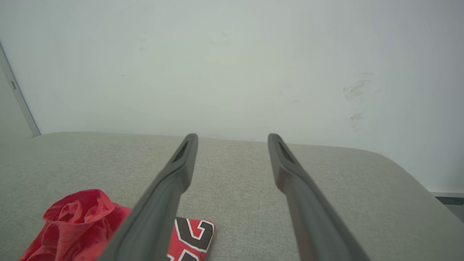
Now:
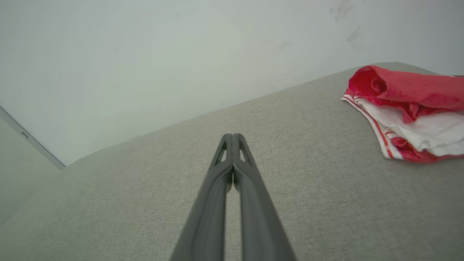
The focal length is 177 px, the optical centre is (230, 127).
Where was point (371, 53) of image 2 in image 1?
[366, 137]
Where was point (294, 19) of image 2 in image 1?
[310, 84]
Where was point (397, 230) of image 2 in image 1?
out of view
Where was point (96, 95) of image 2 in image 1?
[104, 79]
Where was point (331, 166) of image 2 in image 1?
hidden
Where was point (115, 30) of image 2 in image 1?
[150, 31]
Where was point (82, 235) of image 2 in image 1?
[37, 226]
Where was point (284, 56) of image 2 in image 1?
[292, 111]
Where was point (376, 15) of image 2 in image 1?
[381, 107]
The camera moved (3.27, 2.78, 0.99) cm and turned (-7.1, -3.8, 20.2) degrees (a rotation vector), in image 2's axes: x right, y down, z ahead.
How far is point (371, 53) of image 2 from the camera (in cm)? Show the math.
In image 1: (366, 137)
Lens distortion: small
Without the rotation = (366, 137) rotated by (7.1, 3.8, -20.2) degrees = (379, 62)
Parallax in y = 62 - 53 = 9 px, too small to triangulate
Estimated depth ≈ 56.1 cm
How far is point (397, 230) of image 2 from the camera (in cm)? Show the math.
In image 1: out of view, so can't triangulate
Estimated depth ≈ 14.3 cm
